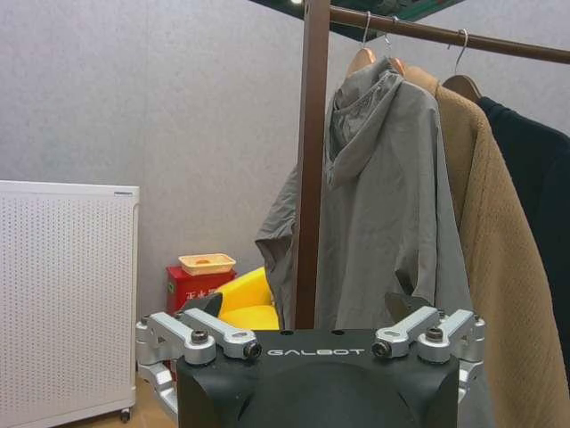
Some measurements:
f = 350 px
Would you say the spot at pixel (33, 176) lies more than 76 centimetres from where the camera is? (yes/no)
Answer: yes
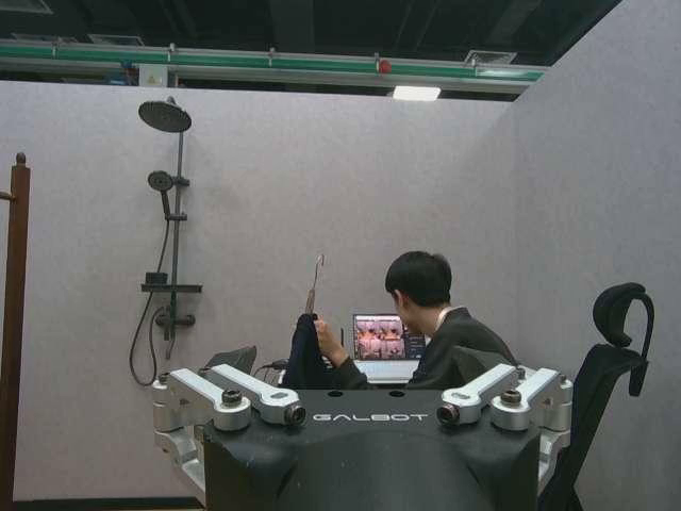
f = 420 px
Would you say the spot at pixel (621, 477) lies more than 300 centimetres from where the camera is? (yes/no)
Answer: no
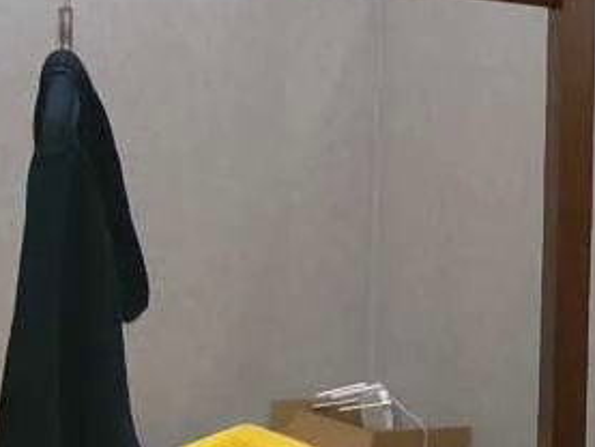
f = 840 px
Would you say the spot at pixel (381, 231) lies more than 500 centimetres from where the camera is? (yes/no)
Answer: no
